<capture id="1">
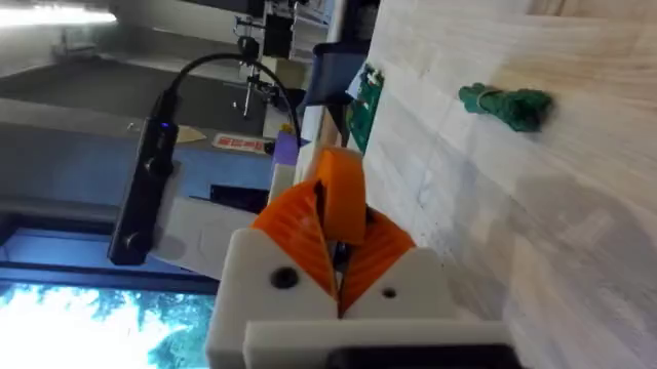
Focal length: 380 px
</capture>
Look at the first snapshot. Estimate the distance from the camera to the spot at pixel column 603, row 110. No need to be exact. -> around 231 millimetres
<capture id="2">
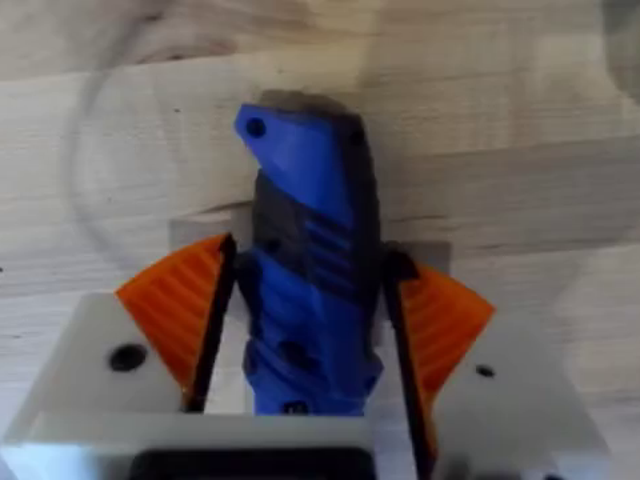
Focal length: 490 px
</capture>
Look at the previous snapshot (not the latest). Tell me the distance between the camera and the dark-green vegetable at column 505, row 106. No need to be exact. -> around 285 millimetres
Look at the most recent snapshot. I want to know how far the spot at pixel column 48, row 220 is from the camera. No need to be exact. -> around 204 millimetres
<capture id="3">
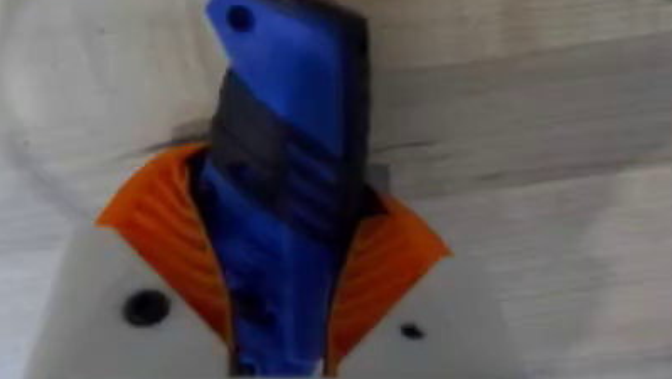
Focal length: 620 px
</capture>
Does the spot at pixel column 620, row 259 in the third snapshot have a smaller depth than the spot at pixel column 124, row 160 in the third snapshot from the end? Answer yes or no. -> yes
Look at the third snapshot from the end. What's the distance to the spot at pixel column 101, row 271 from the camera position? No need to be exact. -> around 2677 millimetres
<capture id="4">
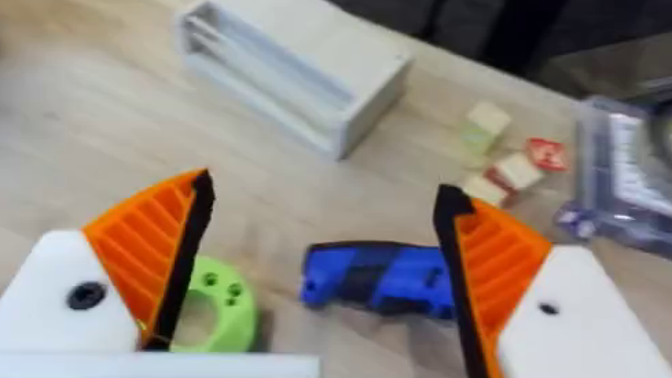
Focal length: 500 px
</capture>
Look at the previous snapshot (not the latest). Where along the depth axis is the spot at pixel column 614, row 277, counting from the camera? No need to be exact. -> around 239 millimetres
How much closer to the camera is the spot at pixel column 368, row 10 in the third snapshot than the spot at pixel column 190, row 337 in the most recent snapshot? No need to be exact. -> 150 millimetres
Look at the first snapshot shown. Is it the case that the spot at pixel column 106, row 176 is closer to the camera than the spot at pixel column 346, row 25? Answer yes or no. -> no
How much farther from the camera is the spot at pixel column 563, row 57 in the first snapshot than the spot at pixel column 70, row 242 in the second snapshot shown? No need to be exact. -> 63 millimetres
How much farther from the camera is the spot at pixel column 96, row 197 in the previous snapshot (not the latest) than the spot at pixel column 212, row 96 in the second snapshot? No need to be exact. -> 28 millimetres
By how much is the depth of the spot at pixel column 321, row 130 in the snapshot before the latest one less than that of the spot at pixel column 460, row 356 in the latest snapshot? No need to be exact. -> 190 millimetres
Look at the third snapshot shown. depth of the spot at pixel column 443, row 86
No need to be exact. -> around 206 millimetres
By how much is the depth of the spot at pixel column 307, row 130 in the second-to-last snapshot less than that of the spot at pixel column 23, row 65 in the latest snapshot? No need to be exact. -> 269 millimetres
